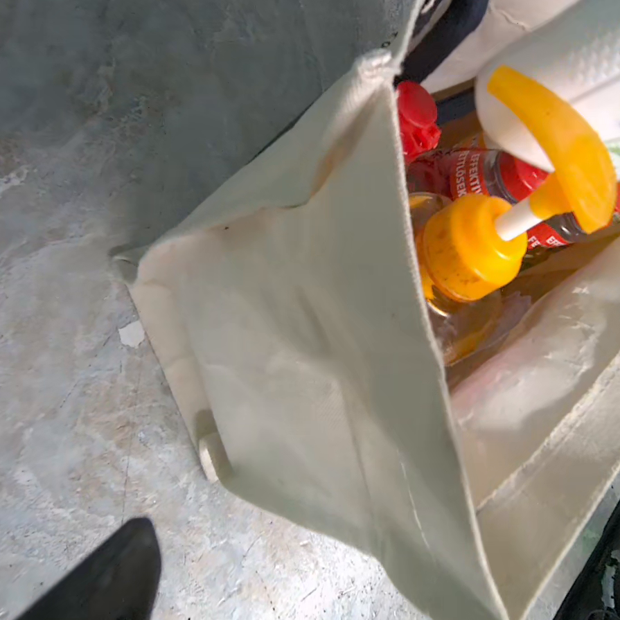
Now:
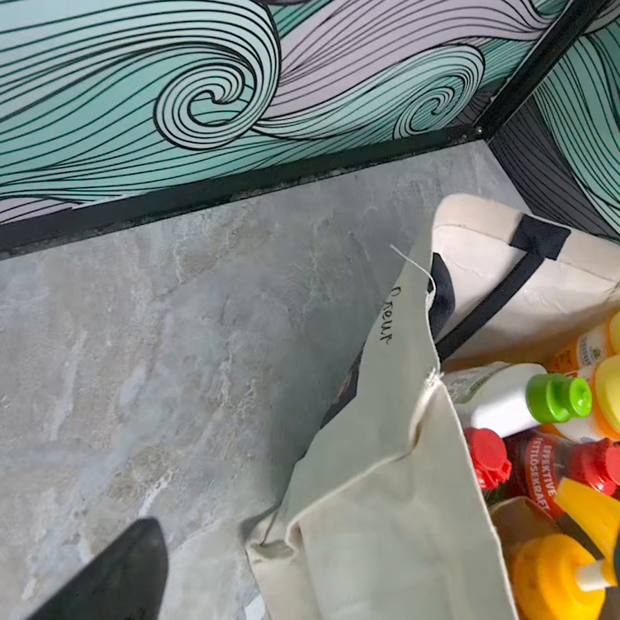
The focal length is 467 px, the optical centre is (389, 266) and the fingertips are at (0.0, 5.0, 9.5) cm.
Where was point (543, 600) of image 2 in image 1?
[454, 250]
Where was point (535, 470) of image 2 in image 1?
[461, 172]
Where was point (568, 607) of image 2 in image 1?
[484, 258]
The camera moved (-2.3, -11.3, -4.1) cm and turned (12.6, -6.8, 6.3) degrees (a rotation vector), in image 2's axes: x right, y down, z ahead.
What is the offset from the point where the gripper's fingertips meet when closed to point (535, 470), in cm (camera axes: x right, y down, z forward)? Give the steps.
Match in image 1: (461, 172)
Lens distortion: small, but non-square pixels can throw off triangulation
Depth by eye ≈ 29.3 cm
Right of the camera ≈ 9.2 cm
Down from the camera ≈ 12.0 cm
Offset = (right, down, depth) - fingertips = (9.2, 12.0, 29.3) - (0.0, 5.0, 9.5) = (9.2, 7.0, 19.8) cm
Would closing now pinch that exact spot? no
